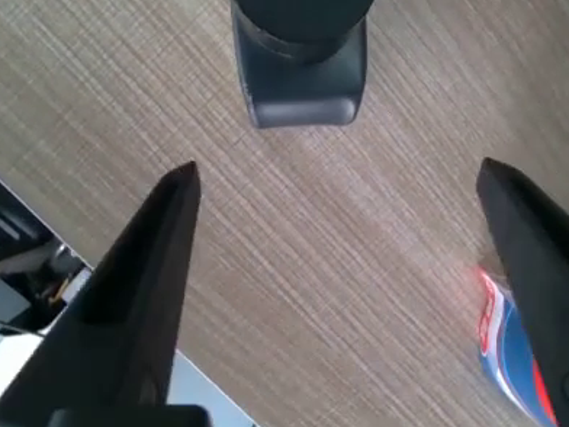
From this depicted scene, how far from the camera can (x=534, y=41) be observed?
0.213 m

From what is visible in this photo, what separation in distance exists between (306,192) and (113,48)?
0.109m

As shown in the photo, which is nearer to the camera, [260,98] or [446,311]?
[260,98]

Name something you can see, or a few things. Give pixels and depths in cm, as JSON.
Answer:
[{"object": "bottle", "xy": [301, 29], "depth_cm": 9.4}]

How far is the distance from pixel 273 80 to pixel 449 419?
0.210 m

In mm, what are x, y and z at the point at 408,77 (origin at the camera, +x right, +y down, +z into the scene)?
(58, -63, 216)

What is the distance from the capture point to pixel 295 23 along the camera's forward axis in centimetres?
9.4

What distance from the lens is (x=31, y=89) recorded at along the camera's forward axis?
0.709 ft

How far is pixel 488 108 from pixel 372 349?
0.131 meters

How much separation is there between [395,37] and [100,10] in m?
0.133

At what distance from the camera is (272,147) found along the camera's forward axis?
222 millimetres

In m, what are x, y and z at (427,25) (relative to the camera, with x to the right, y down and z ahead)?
(0.066, -0.086, 0.212)

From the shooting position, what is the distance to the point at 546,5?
211mm

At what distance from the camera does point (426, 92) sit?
21.8 cm

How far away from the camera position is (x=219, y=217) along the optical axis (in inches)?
9.01

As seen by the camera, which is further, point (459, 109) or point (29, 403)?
point (459, 109)

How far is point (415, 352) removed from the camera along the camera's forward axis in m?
0.241

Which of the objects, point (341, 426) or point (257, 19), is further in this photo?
point (341, 426)
